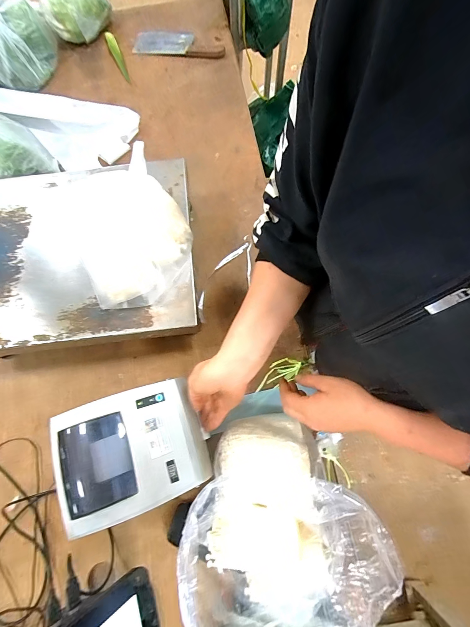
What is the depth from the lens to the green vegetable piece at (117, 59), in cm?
90.7
